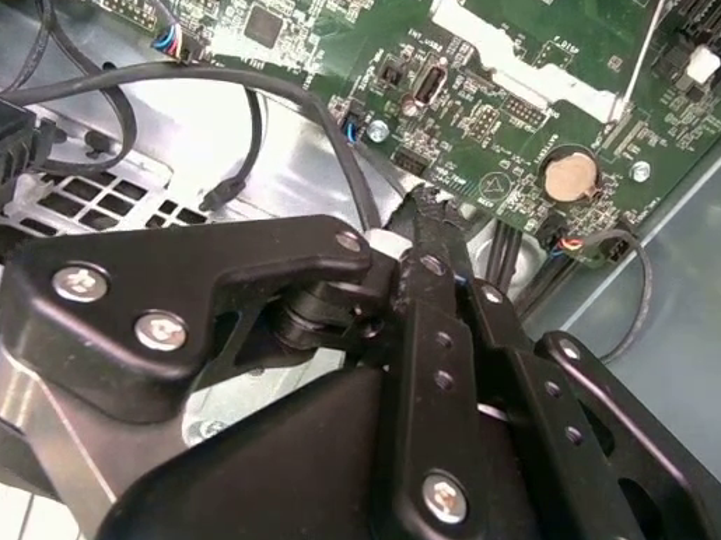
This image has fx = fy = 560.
Given pixel (x=494, y=389) and the green motherboard at (x=532, y=13), return the one farther from the camera.
The green motherboard at (x=532, y=13)
Given pixel (x=273, y=451) and pixel (x=514, y=44), return the one farther from the camera.
Pixel (x=514, y=44)
Given pixel (x=0, y=44) and pixel (x=598, y=389), return the one farther from the camera.
Pixel (x=0, y=44)
Given pixel (x=130, y=116) and pixel (x=77, y=286), return the one farther from the camera.
Pixel (x=130, y=116)
What distance separates the green motherboard at (x=532, y=13) from pixel (x=598, y=389)?
5.1 inches
distance pixel (x=77, y=286) and pixel (x=0, y=44)
7.6 inches
